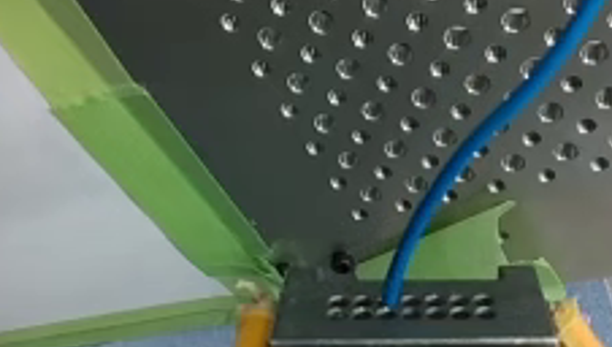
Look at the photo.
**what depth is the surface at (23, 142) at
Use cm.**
35.3

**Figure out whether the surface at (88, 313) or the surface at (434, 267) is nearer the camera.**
surface at (434, 267)

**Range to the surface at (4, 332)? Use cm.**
48.4

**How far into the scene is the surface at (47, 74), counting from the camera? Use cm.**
32.0

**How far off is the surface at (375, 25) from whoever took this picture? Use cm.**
27.3

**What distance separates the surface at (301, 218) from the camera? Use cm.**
35.3

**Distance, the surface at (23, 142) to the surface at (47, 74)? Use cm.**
4.6

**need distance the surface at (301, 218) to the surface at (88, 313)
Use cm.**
16.2

